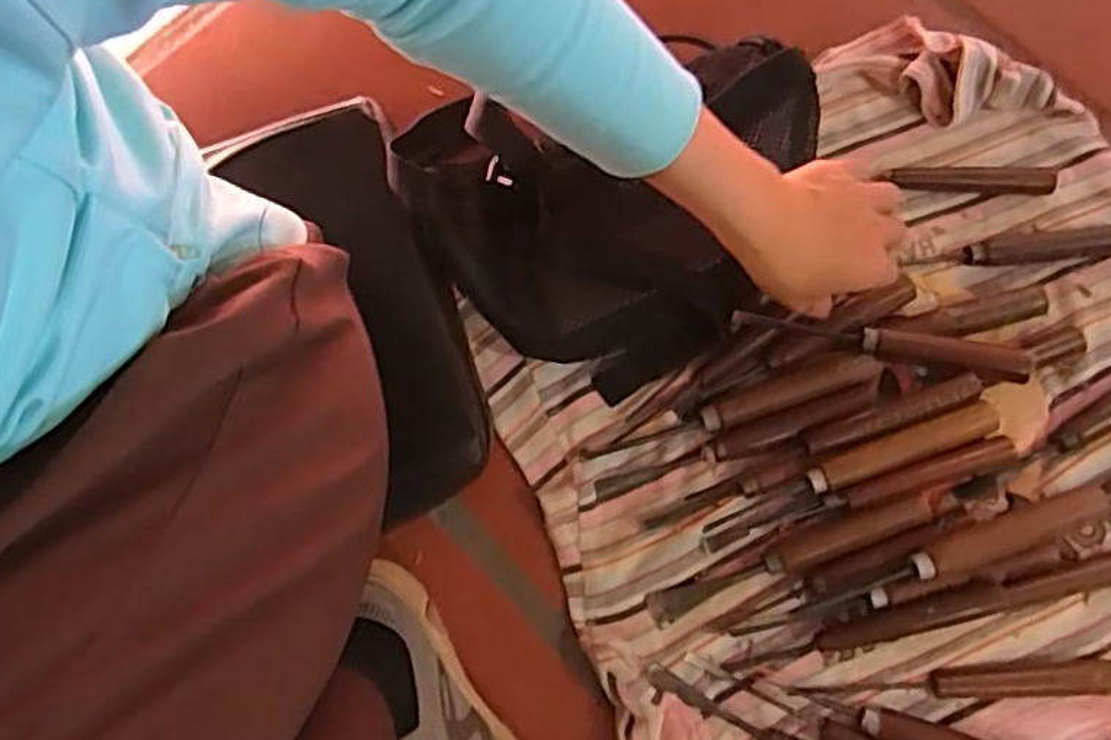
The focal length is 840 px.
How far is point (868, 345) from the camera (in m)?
0.519
